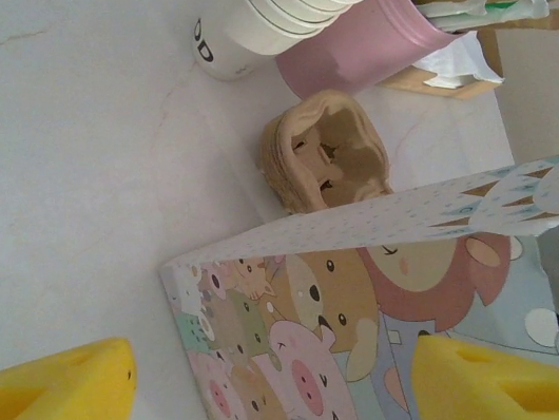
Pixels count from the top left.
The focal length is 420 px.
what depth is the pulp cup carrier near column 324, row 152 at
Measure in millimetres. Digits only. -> 391
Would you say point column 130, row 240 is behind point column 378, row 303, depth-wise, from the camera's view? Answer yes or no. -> Yes
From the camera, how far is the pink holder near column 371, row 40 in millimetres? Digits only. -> 343
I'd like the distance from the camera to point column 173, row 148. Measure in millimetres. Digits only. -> 347
